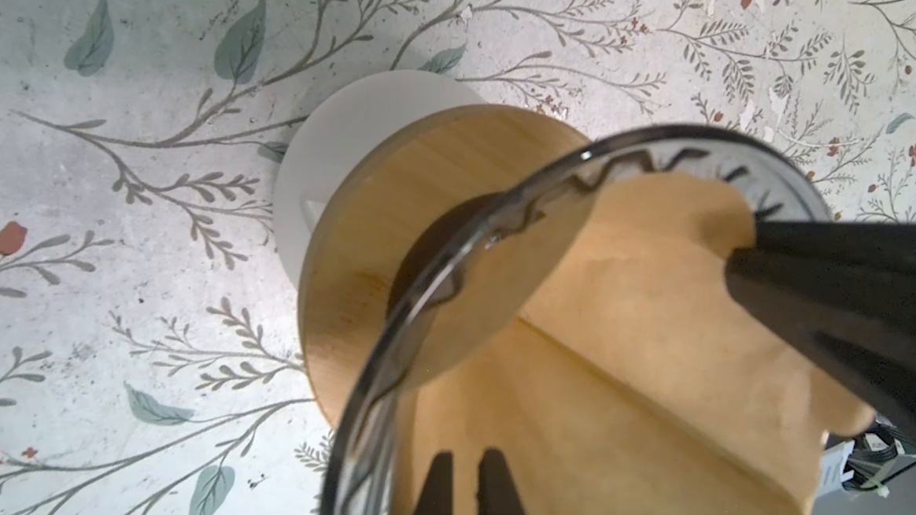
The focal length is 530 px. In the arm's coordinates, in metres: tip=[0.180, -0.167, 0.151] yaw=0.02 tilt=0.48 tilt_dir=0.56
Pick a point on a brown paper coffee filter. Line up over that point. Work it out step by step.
Brown paper coffee filter: at (609, 402)
Where the gripper would land: (320, 237)
Offset right in the image ≈ 0.050 m
Offset up in the image ≈ -0.011 m
Image right, in the arm's axes = (cos(yaw), sin(yaw)) = (cos(0.02), sin(0.02)) = (1.000, 0.020)
Image up, in the arm's axes = (-sin(yaw), cos(yaw)) = (-0.020, 1.000)
Move = offset right × image right + offset up × image up = 0.050 × (1.000, 0.020) + (-0.011) × (-0.020, 1.000) = (0.050, -0.010) m
Target = tip + move = (0.180, -0.167) + (0.050, -0.010) = (0.230, -0.177) m
Distance to move = √(0.050² + (-0.010)²) = 0.051 m
Lined up before moving (within 0.02 m)? 0.051 ≥ 0.02, so no
